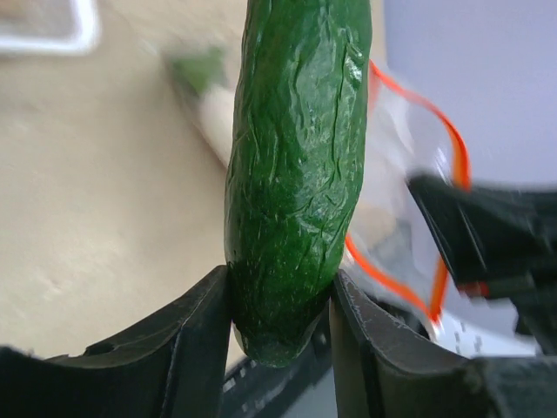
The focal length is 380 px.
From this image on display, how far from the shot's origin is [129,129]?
332 millimetres

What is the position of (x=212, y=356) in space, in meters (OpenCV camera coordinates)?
(-0.017, 0.039, 0.099)

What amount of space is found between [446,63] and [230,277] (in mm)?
715

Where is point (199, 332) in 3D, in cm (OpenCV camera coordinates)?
(-1.8, 2.8, 8.7)

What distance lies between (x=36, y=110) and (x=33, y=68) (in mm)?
29

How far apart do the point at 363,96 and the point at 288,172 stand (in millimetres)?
32

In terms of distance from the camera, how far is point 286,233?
11.4 cm

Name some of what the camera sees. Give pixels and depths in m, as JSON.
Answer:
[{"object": "green cucumber", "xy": [298, 157], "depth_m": 0.106}]

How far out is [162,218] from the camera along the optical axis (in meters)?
0.365

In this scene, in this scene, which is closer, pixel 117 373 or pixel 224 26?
pixel 117 373

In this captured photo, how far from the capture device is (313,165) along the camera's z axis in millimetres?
107

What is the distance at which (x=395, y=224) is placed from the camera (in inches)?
30.99

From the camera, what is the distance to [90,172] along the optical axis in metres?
0.311

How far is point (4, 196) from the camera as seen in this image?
27.0 cm

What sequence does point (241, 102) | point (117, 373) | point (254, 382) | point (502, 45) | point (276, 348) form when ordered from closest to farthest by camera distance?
point (117, 373), point (241, 102), point (276, 348), point (254, 382), point (502, 45)

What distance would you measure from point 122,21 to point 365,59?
28.8 cm

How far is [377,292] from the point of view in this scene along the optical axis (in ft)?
2.073

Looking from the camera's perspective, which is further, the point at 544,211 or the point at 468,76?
the point at 468,76
